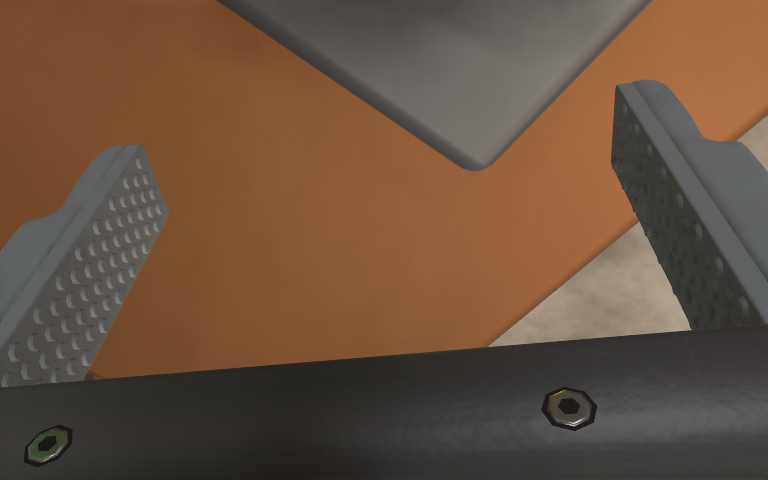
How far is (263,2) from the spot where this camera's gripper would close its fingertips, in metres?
0.055

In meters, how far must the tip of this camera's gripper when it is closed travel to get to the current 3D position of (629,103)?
0.055

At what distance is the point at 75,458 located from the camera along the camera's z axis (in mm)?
63

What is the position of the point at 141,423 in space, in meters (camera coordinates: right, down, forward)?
(-0.024, 0.018, 0.065)

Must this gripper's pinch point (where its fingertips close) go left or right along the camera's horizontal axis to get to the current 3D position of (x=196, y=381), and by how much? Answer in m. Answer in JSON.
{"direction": "left", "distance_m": 0.018}

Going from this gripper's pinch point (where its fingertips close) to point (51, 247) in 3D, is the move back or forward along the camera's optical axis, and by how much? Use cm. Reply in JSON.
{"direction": "back", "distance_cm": 3.2}

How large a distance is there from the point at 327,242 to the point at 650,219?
0.172 meters

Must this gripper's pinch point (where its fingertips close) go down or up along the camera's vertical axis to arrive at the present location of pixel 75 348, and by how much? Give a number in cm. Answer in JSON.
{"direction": "down", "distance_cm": 4.0}

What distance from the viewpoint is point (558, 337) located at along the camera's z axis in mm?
1419

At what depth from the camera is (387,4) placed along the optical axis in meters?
0.171

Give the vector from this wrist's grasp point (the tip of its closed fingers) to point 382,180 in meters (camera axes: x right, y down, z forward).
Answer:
(0.001, -0.003, 0.108)

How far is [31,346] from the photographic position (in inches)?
4.15

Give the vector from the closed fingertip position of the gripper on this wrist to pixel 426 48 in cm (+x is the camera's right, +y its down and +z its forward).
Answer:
(1.3, -3.2, 2.6)

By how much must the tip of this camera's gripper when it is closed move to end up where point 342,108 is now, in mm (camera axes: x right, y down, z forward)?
(-13, -28, 90)

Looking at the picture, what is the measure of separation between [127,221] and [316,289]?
15.7 centimetres

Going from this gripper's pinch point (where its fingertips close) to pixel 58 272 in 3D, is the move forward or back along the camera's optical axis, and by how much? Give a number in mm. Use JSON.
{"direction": "back", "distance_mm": 36}

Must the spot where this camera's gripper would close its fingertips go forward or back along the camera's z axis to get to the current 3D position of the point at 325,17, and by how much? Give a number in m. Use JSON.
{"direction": "forward", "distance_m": 0.022}

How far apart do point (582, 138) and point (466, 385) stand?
20.1cm

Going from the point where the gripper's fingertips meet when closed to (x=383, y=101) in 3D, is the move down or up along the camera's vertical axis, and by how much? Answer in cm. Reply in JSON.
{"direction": "up", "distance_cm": 2.0}

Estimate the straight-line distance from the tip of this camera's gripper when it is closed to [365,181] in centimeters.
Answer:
10.8
